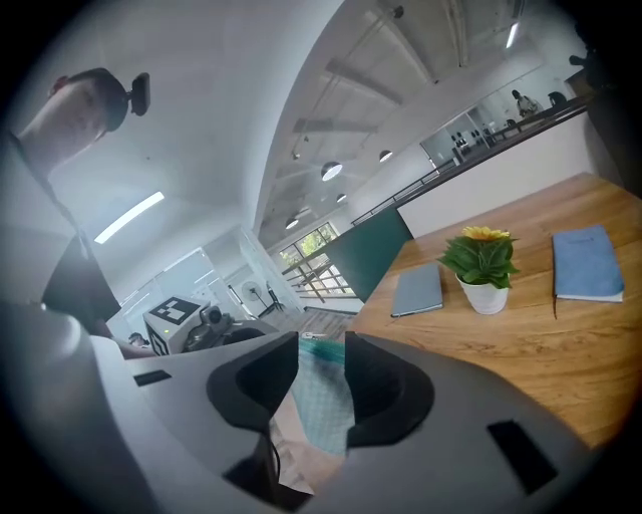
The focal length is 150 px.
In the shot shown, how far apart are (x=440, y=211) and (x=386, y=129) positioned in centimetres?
523.5

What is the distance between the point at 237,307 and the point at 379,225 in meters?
2.78

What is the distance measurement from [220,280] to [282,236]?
277.2 centimetres

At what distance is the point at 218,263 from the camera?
3.06 meters

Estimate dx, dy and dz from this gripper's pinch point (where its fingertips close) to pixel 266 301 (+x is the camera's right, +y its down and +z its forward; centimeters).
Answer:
(-149.8, 114.3, 376.8)

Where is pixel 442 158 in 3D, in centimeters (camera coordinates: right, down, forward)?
(396.4, -326.2, 367.0)

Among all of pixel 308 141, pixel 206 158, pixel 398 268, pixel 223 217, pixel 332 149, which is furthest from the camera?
pixel 332 149

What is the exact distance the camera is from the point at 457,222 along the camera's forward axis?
0.58 m

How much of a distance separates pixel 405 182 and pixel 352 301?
4.91 meters

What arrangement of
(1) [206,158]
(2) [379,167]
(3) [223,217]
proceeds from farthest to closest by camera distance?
(2) [379,167], (3) [223,217], (1) [206,158]

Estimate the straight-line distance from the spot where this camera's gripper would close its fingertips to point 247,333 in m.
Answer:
0.13

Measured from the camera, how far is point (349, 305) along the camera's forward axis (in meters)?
1.99

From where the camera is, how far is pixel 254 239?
2.96m

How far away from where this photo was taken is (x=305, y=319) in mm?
2766

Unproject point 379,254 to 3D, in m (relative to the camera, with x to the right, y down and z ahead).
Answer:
(0.393, -0.019, 1.000)

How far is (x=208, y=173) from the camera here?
80.95 inches

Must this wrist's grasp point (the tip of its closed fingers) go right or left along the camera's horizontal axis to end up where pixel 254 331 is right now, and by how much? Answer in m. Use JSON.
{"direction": "left", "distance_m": 0.083}

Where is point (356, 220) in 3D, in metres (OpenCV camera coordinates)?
(1.402, -1.506, 5.998)

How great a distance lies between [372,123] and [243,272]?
563.5 cm

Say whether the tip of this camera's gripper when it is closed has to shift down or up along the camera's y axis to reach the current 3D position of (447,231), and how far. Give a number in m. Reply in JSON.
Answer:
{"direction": "up", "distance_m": 0.174}

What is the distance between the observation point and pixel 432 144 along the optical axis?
361.5 centimetres

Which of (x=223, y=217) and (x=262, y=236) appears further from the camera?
(x=262, y=236)

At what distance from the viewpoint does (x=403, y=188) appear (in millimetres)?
4795

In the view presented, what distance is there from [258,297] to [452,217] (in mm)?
4162

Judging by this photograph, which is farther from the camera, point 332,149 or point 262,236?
point 262,236

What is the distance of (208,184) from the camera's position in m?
2.27

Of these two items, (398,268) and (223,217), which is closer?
(398,268)
